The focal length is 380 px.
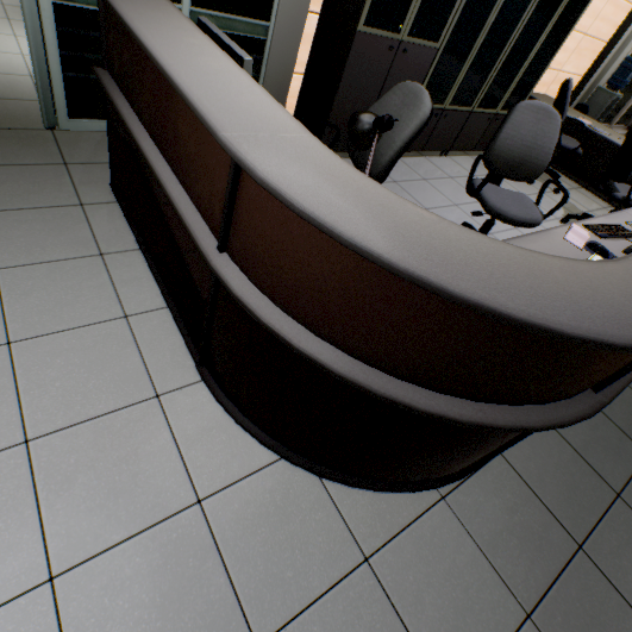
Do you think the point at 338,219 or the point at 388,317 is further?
the point at 388,317

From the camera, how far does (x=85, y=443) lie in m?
1.52

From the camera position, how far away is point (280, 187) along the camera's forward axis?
3.05 ft

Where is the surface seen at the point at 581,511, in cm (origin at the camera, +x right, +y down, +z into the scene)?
(136, 99, 207)

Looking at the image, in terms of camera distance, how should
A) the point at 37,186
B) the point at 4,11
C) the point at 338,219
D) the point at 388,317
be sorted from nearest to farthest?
the point at 338,219 < the point at 388,317 < the point at 37,186 < the point at 4,11

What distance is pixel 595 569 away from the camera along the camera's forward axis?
188 centimetres

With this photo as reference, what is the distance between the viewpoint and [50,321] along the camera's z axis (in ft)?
5.91

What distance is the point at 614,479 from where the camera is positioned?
2281mm

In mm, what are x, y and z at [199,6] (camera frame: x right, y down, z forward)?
(-897, -2377, 2772)

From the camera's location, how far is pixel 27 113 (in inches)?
113

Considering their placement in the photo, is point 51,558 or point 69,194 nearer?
point 51,558

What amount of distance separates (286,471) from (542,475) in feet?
4.64

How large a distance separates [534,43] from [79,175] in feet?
16.5

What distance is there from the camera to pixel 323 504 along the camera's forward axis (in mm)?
1670

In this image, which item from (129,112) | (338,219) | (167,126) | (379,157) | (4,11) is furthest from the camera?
(4,11)

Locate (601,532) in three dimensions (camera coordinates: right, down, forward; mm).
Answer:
(1421, 1074, 2022)

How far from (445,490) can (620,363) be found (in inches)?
39.5

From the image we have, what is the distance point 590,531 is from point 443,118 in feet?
13.7

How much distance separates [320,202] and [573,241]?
83.2 inches

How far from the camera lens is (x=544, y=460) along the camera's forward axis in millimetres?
2210

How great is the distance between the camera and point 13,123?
107 inches

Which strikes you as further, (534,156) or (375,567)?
(534,156)

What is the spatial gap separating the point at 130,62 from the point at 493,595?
9.27 ft
